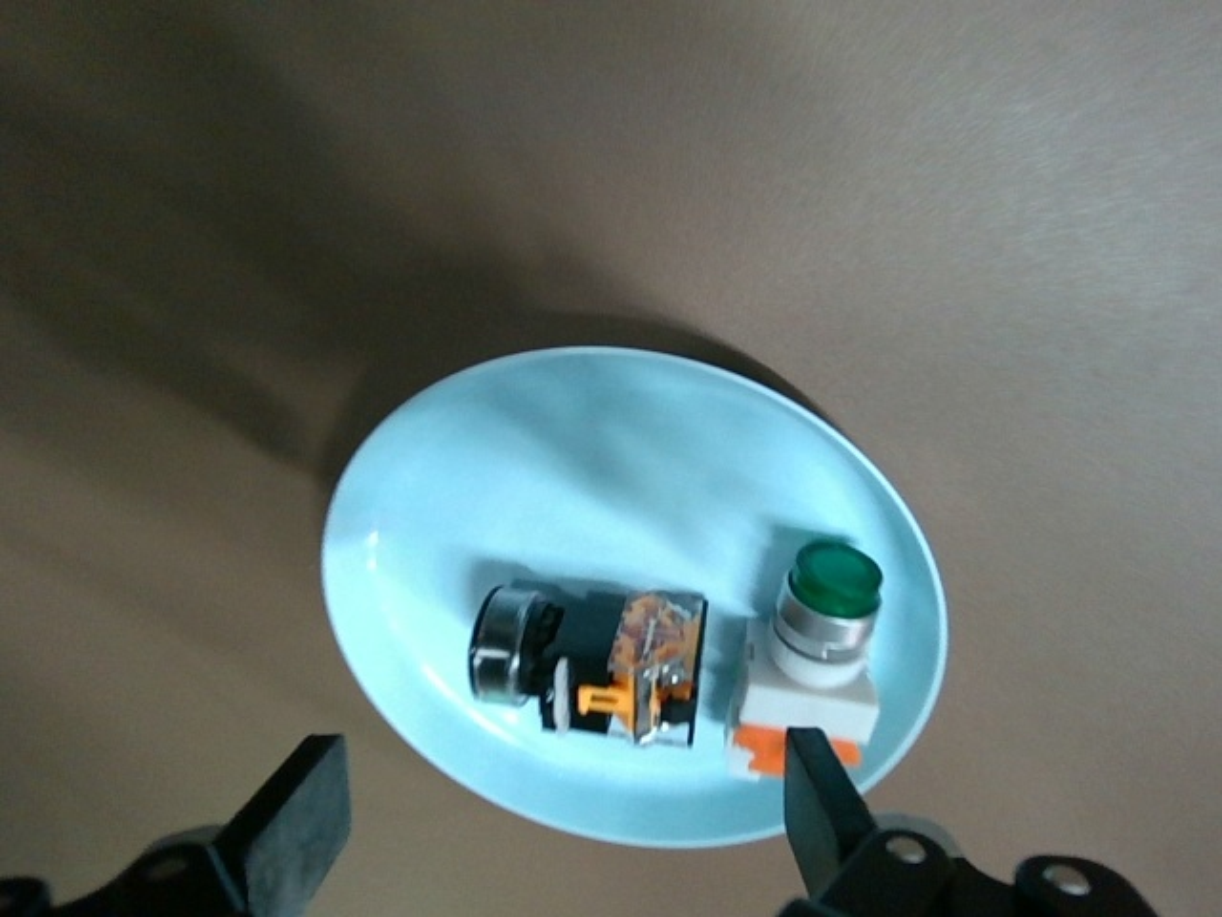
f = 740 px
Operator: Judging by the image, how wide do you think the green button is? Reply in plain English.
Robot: 0.9 inches wide.
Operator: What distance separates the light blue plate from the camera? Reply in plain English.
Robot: Estimated at 8.2 inches.
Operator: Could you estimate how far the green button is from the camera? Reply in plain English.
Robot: Somewhere near 7.7 inches.
